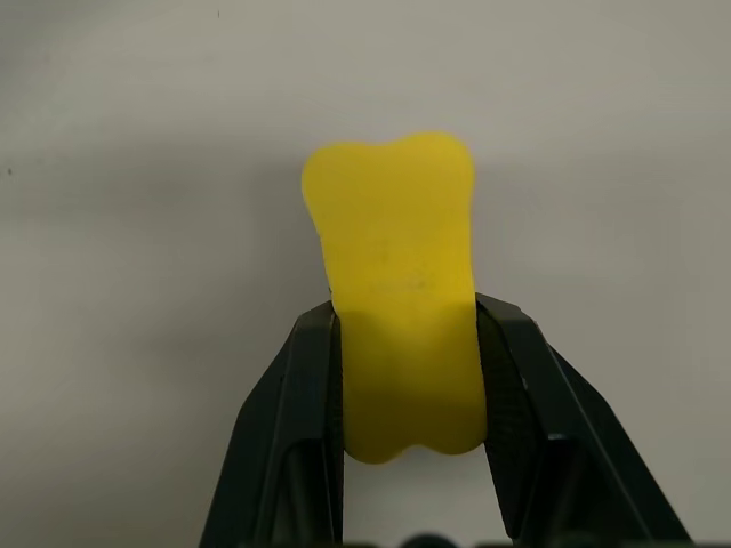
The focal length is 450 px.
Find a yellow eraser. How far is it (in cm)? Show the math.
Pixel: (386, 204)
Edge pixels: (384, 144), (418, 445)
Span in pixels = sqrt((418 - 384)^2 + (445 - 144)^2) = 303 px
True span ≈ 5.8 cm
Depth = focal length * true span / span in pixels = 450 * 5.8 / 303 = 8.6 cm
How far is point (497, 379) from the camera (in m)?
0.076
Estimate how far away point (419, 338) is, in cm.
8.5
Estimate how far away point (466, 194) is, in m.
0.091
